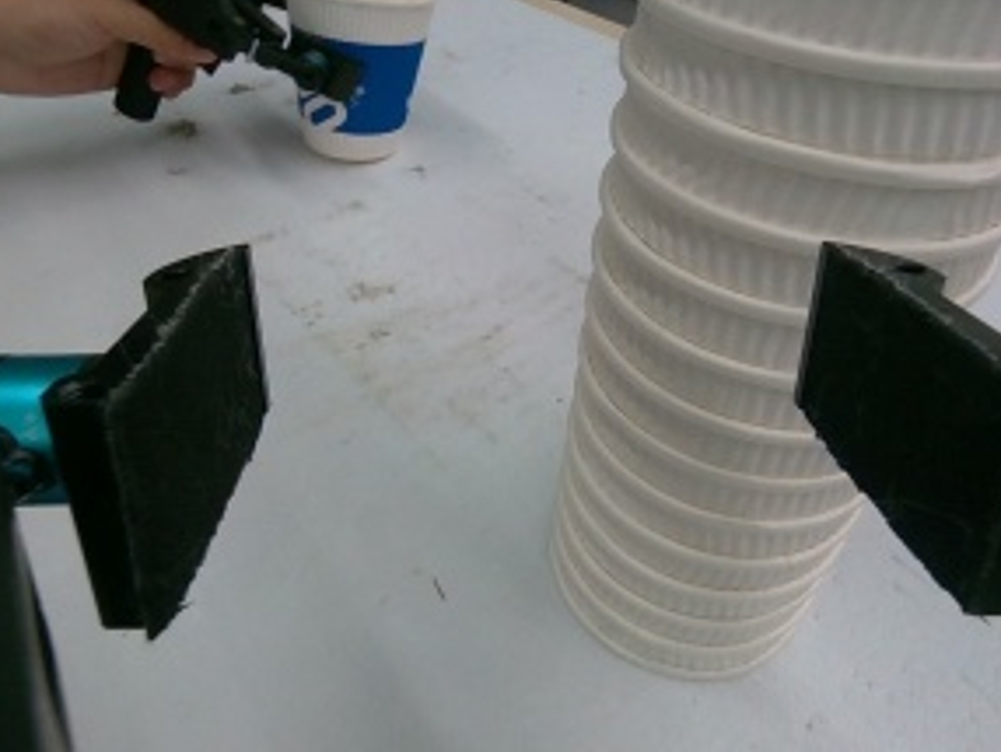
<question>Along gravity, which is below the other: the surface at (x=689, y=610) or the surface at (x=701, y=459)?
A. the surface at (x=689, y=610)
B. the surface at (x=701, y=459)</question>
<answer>A</answer>
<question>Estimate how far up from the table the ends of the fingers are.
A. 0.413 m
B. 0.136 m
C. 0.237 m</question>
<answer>B</answer>
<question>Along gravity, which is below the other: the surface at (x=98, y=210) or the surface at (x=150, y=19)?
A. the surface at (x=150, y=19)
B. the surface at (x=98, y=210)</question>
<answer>B</answer>
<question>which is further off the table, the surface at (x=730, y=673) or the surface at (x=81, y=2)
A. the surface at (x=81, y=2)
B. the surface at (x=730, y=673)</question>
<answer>A</answer>
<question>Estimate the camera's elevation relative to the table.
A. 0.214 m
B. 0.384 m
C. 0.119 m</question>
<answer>A</answer>
